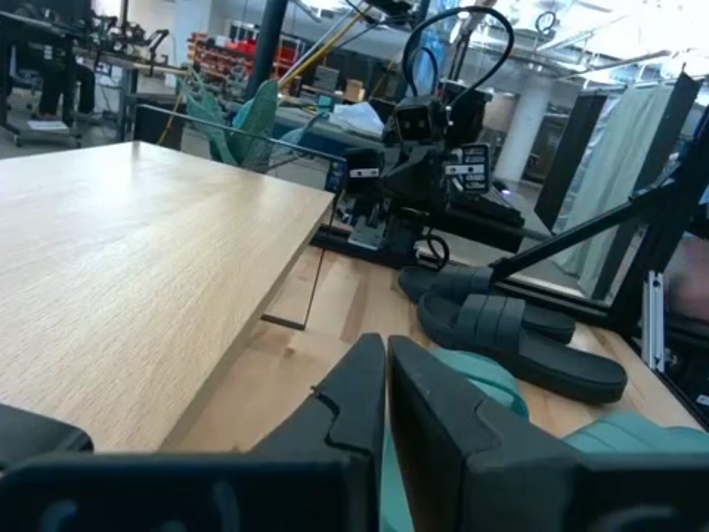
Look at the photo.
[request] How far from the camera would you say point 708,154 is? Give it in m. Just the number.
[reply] 0.627
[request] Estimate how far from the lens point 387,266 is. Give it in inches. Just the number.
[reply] 26.9
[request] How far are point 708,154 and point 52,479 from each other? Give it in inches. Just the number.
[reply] 30.7
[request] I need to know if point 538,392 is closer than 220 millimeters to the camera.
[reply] no
